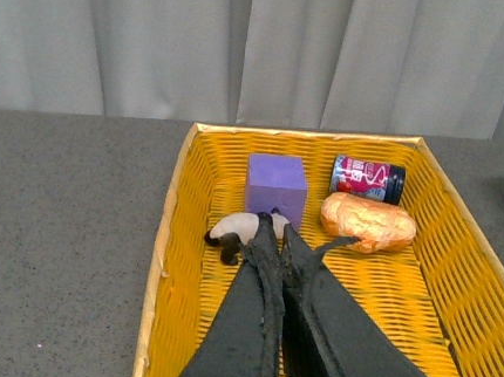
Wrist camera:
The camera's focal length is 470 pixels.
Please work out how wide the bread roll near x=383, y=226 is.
52 mm
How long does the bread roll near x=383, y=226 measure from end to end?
92 mm
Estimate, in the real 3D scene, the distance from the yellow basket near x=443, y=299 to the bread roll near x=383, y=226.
83 mm
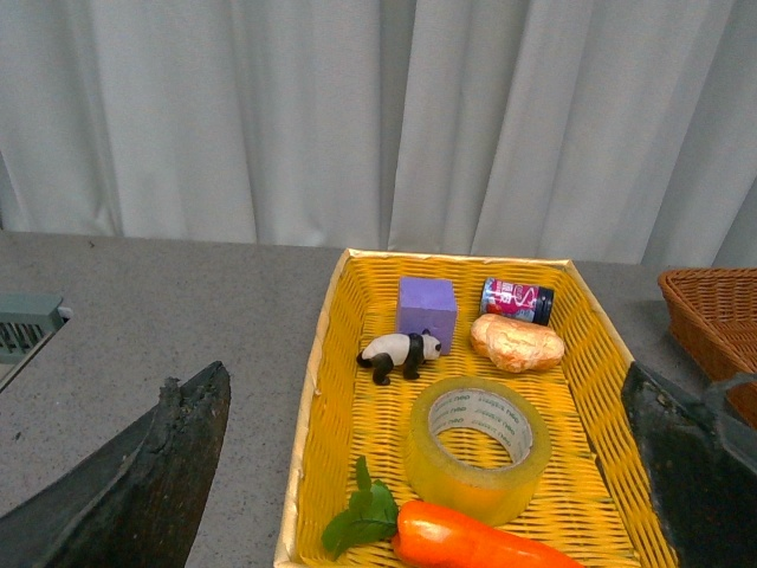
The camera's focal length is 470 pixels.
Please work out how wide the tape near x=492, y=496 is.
103 mm
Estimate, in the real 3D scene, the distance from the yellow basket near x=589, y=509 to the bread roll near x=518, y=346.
154 mm
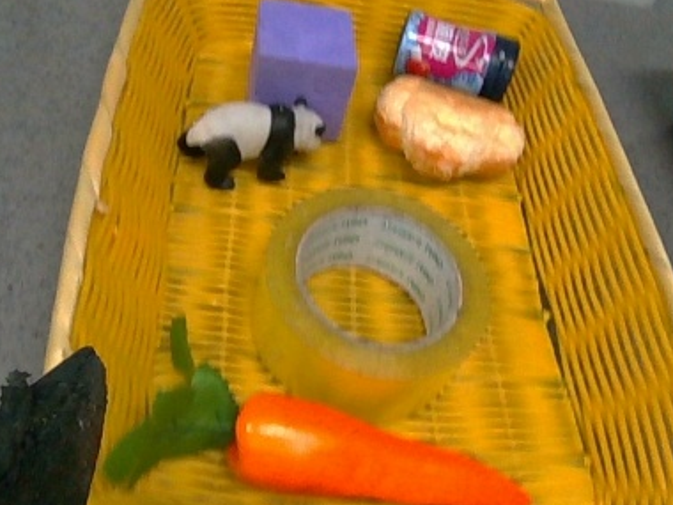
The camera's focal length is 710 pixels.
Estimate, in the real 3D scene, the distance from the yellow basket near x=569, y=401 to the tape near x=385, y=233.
133 mm
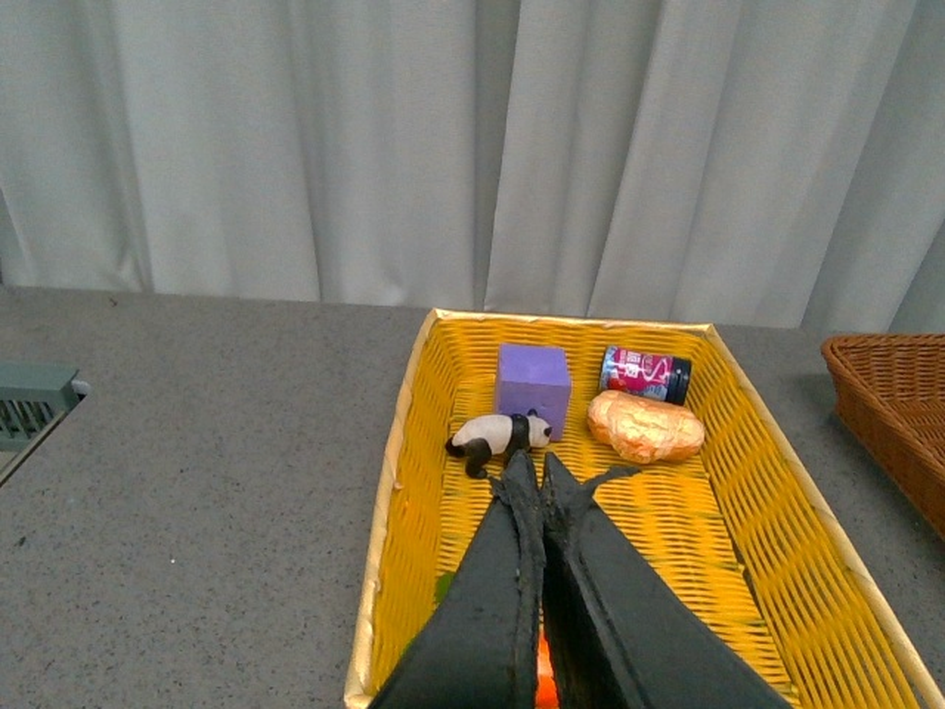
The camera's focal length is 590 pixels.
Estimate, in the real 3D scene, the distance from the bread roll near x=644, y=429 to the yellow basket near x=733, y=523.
95 mm
